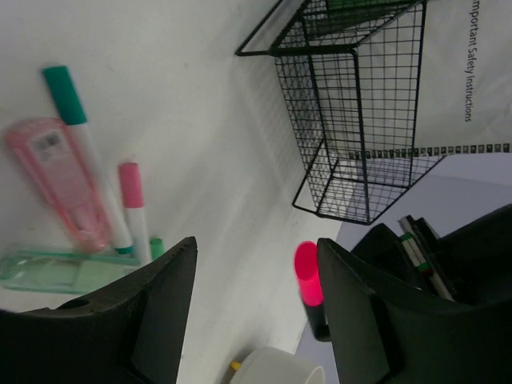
[request] In image coordinates where x increases rightward, what sign, negative or positive, does the horizontal displacement from the pink-topped marker at (312,276) to the pink marker at (129,170) have?
(A) positive (B) negative
[reply] (B) negative
[request] If the arm picks up the pink marker at (129,170) and sets it down on the pink-topped marker at (312,276), is its sideways motion in the image leftward?
(A) no (B) yes
[reply] (A) no
